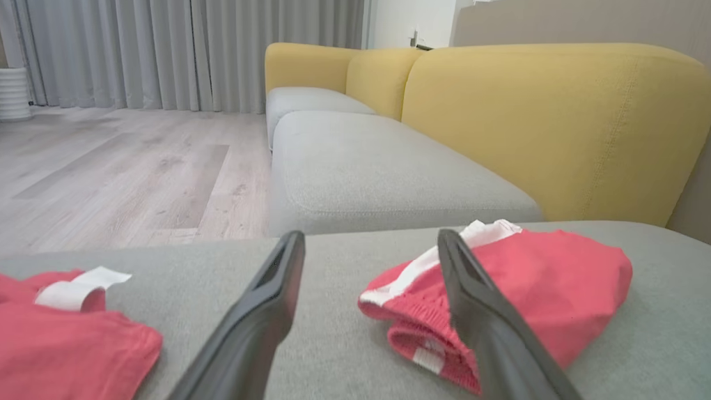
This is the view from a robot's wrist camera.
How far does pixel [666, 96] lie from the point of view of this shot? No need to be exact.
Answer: 25in
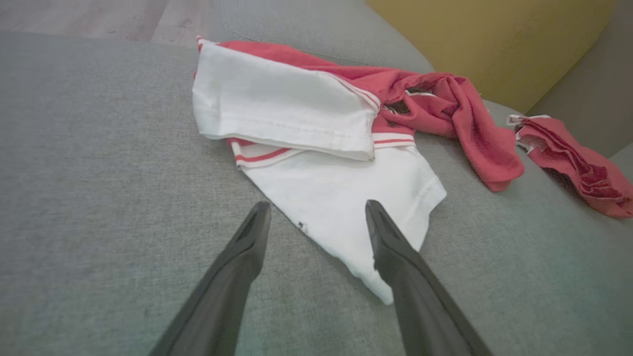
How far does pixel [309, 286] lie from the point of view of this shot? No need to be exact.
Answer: 5in
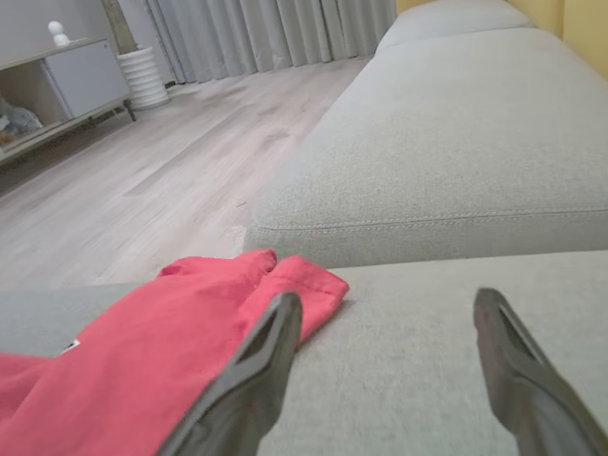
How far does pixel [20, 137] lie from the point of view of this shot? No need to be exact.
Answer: 95in
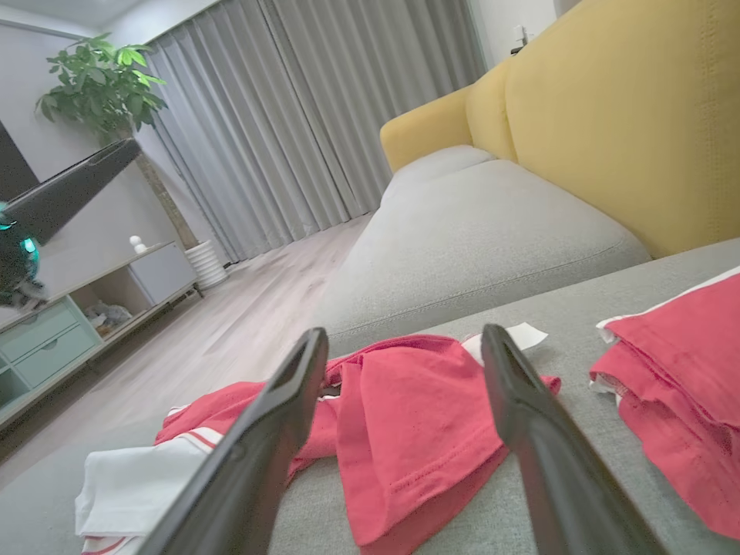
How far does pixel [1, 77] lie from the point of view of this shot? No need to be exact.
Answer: 100in
